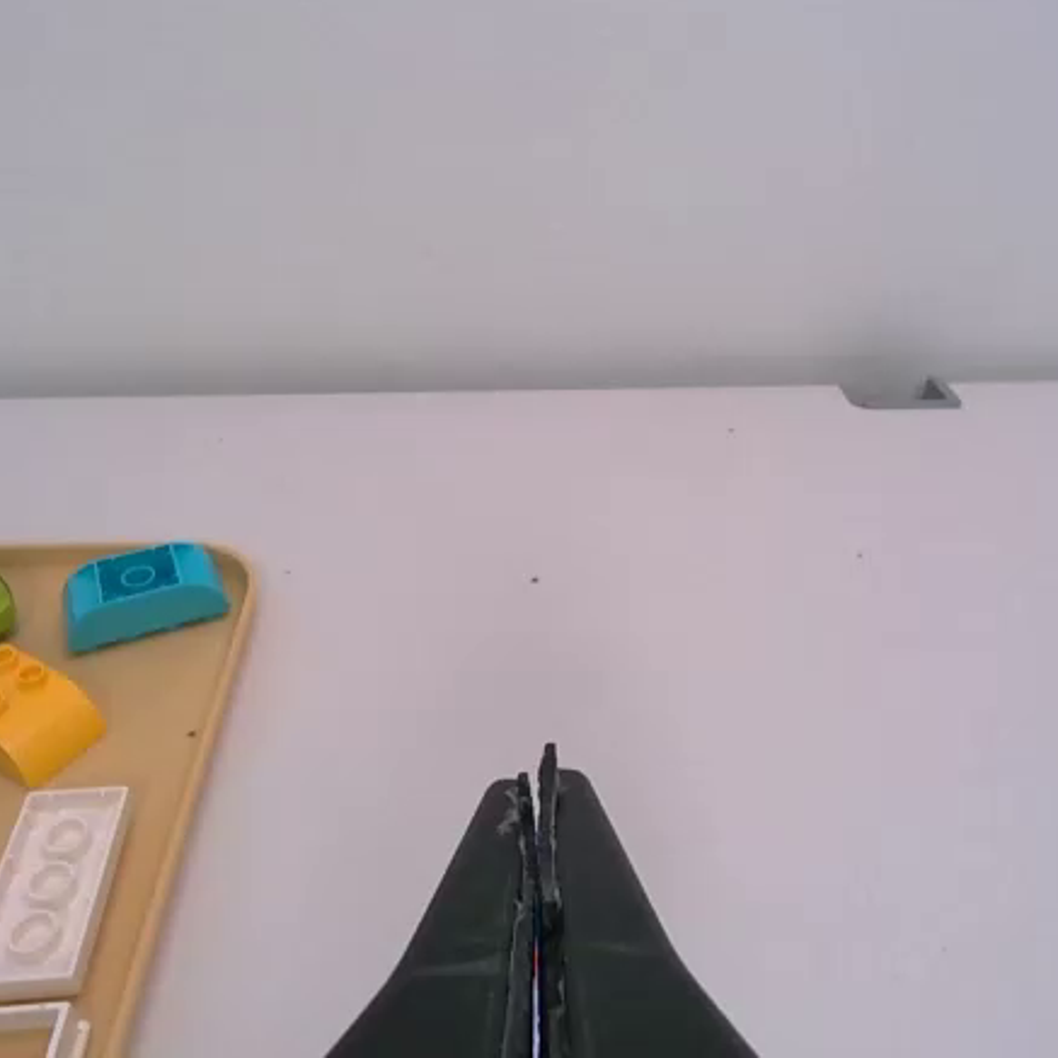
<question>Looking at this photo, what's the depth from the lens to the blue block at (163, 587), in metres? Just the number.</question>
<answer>0.376</answer>
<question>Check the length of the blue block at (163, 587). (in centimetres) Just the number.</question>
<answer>5.8</answer>
